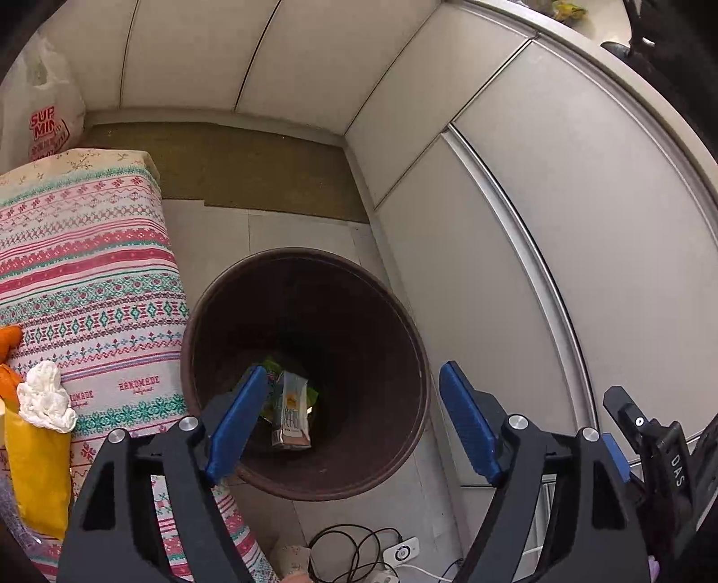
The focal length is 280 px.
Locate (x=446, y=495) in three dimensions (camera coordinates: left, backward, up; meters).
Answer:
(-0.236, -0.543, -0.508)

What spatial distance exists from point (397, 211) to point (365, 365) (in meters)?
0.431

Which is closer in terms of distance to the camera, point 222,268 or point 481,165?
point 481,165

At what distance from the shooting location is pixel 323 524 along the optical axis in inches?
15.87

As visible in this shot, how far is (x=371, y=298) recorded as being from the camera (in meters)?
0.345

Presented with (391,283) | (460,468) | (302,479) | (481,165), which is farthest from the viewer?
(391,283)

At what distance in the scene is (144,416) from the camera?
17.1 centimetres

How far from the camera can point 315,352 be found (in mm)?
482

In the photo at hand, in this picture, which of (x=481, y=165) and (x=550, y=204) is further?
(x=481, y=165)

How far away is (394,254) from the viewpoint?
2.252 ft

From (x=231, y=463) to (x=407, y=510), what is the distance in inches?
24.60

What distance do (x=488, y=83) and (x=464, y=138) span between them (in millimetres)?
149

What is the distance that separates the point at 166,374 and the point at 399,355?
0.267 meters

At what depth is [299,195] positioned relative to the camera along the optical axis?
2.507 feet

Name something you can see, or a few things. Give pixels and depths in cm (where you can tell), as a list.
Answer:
- counter (90, 286)
- green wrapper (270, 363)
- bin (404, 331): 33.4 cm

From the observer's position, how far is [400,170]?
2.150 ft

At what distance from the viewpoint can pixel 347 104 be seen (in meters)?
0.776

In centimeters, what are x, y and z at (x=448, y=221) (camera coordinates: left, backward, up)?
(-19.7, -53.5, 15.6)
